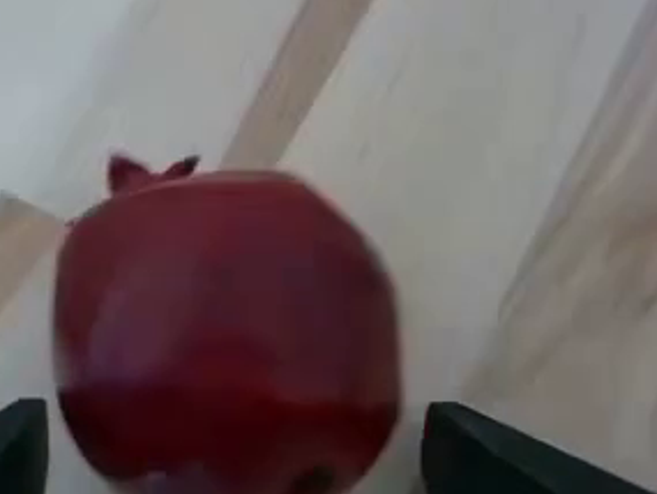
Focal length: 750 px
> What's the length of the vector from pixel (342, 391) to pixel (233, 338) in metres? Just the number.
0.015
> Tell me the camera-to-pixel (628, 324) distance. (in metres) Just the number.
0.121
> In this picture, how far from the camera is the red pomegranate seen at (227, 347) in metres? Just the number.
0.087
